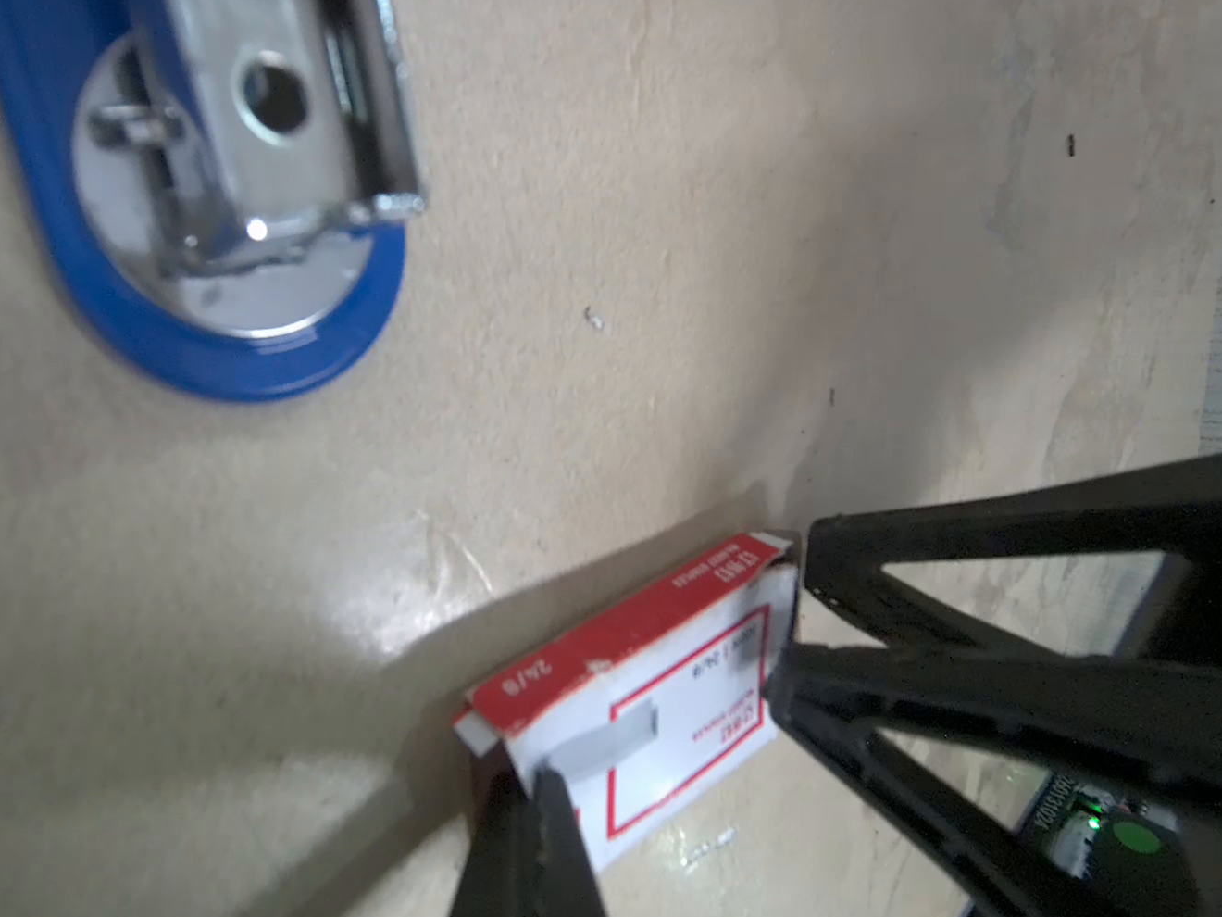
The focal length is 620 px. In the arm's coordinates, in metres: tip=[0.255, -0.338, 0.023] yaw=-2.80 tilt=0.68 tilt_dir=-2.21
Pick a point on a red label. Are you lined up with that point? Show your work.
Red label: at (515, 697)
Where the gripper would land if lowered vertically: (482, 775)
Offset right in the picture ≈ 0.000 m
Offset up in the picture ≈ 0.017 m
Picture right, in the arm's axes = (cos(yaw), sin(yaw)) = (cos(-2.80), sin(-2.80)) = (-0.942, -0.335)
Picture up, in the arm's axes = (-sin(yaw), cos(yaw)) = (0.335, -0.942)
Move = offset right · picture right + offset up · picture up = 0.000 · (-0.942, -0.335) + 0.017 · (0.335, -0.942) = (0.006, -0.016) m
New position = tip + move = (0.255, -0.338) + (0.006, -0.016) = (0.261, -0.354) m
Length of the move = √(0.006² + (-0.016)²) = 0.017 m
Lined up (within 0.02 m)? 0.017 < 0.02, so yes
